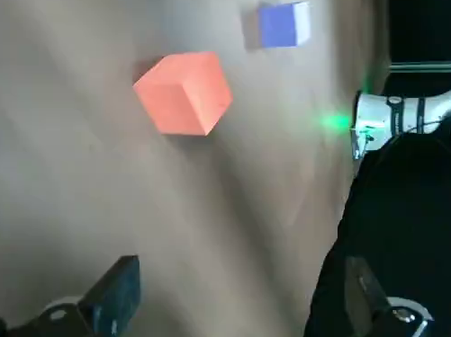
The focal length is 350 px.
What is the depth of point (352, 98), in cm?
110.6
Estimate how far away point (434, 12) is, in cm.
148.8
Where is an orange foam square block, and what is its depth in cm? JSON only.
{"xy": [184, 94], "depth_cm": 31.5}
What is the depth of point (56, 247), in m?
0.28
